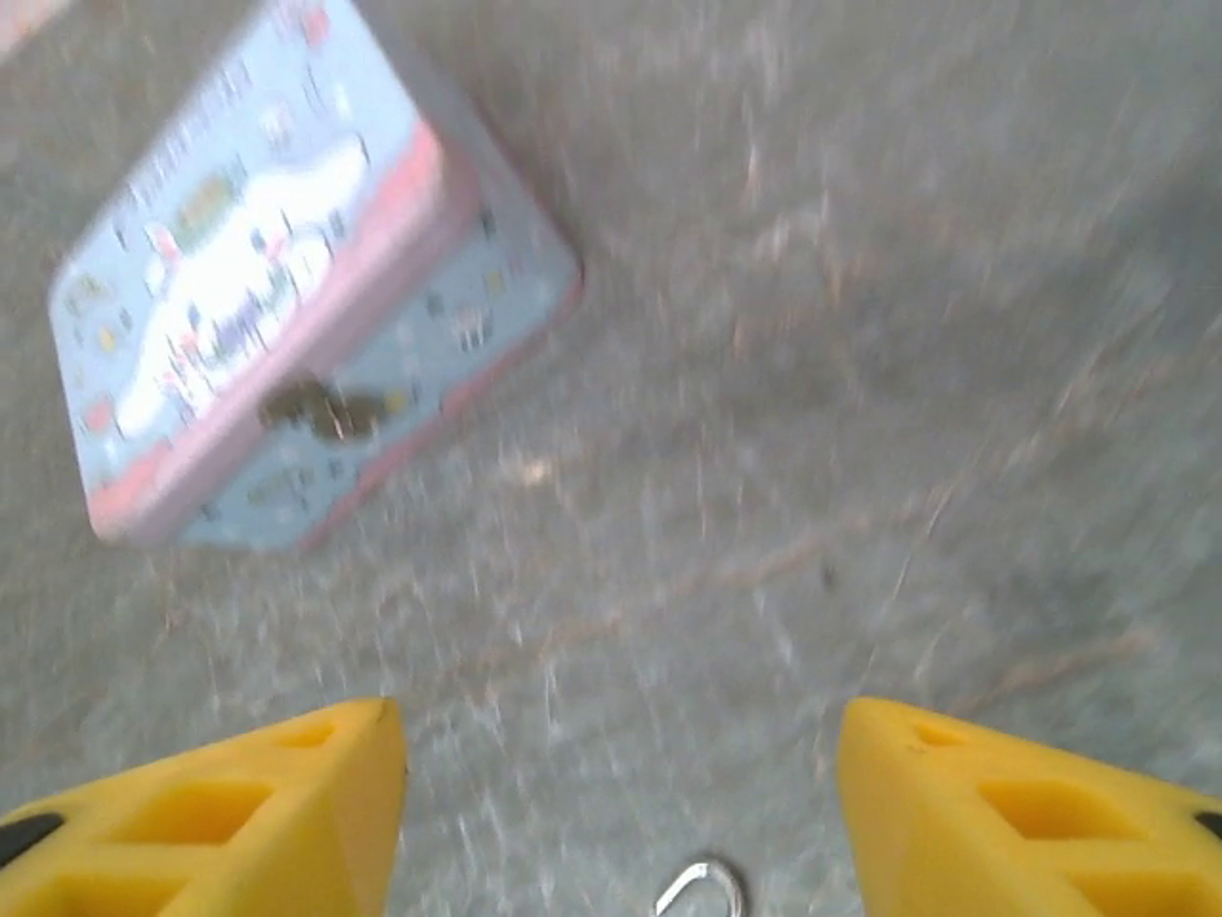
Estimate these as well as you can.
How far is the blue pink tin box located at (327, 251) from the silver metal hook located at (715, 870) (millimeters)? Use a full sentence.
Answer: The segment joining the blue pink tin box located at (327, 251) and the silver metal hook located at (715, 870) has a length of 203 millimetres.
